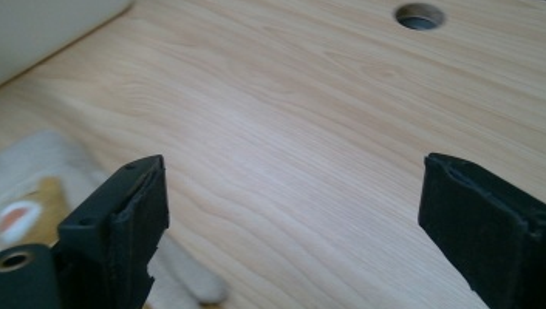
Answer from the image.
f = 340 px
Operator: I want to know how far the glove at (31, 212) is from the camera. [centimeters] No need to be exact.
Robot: 17
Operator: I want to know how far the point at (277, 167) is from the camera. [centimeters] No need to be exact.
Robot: 25
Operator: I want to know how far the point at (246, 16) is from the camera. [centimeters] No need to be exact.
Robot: 37
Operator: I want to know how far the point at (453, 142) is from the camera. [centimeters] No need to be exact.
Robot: 25
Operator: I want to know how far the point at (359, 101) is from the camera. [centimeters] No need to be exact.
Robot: 28
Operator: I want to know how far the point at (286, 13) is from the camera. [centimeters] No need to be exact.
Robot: 36
